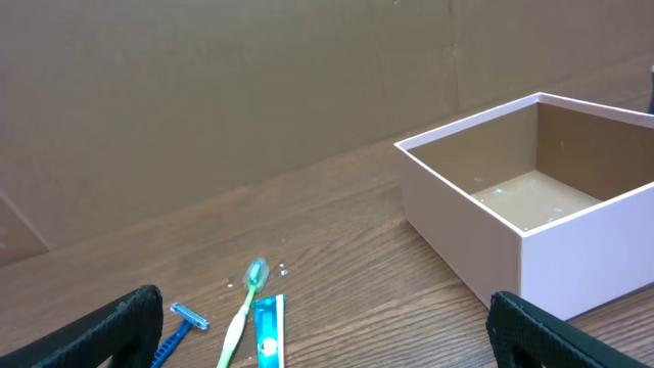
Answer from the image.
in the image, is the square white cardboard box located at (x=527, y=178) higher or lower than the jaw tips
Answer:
higher
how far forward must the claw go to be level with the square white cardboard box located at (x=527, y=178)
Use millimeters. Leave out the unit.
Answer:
300
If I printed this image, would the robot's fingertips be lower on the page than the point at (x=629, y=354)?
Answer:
no
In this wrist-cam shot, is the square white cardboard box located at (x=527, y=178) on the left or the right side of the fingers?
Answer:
right
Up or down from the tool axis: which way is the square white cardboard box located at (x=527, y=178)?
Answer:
down
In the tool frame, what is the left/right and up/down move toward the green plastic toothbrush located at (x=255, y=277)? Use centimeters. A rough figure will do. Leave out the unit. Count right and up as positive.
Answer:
[-8, -18]
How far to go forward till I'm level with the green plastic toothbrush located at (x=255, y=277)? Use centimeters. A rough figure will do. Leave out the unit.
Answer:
22
